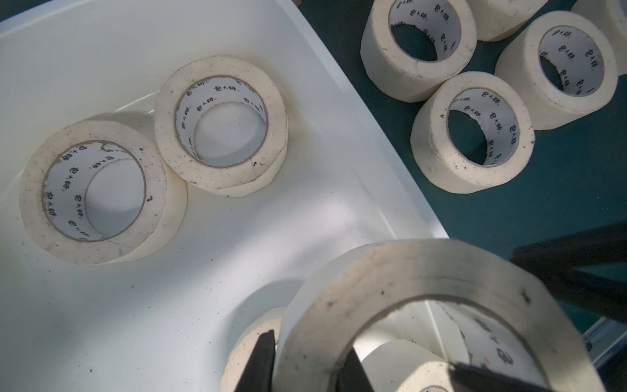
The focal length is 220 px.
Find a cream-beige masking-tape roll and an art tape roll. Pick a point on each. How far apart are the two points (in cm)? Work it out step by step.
Cream-beige masking-tape roll: at (408, 78), depth ≈ 22.7 cm
Art tape roll: at (90, 146), depth ≈ 18.4 cm
Difference across the image ≈ 29.7 cm
Depth difference = 22.7 - 18.4 = 4.3 cm
Total distance = sqrt(difference across the image^2 + depth difference^2) = sqrt(29.7^2 + 4.3^2) = 30.0 cm
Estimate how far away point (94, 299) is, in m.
0.202
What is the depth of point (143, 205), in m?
0.181
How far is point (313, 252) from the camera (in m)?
0.224
